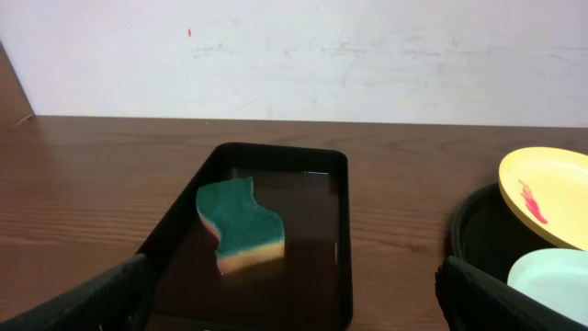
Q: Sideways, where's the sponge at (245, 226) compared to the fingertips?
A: left 5.2 cm
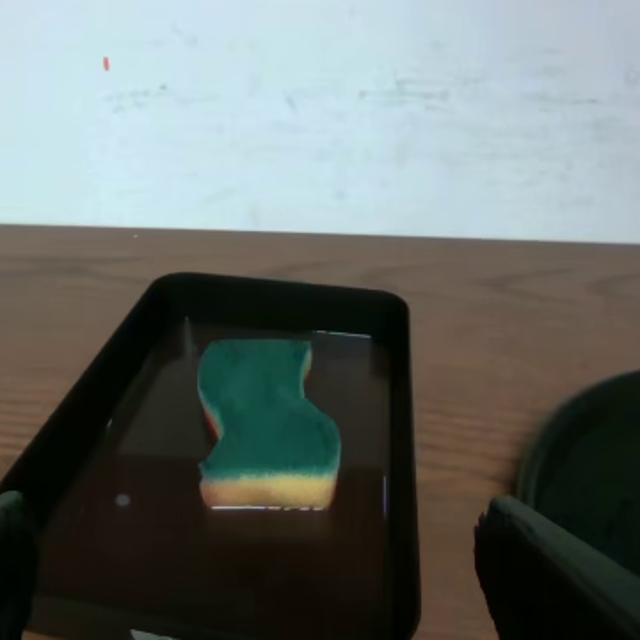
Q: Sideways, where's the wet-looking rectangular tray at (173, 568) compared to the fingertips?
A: left 4.0 cm
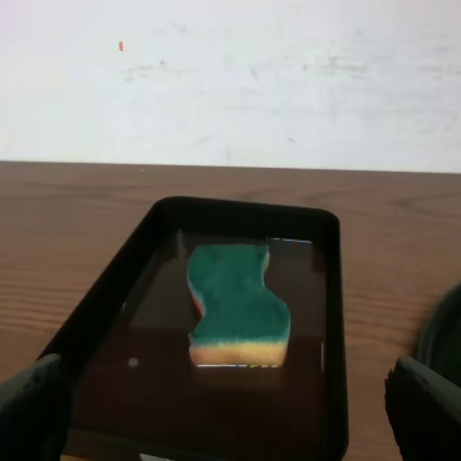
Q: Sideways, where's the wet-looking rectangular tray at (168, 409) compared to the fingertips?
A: left 4.0 cm
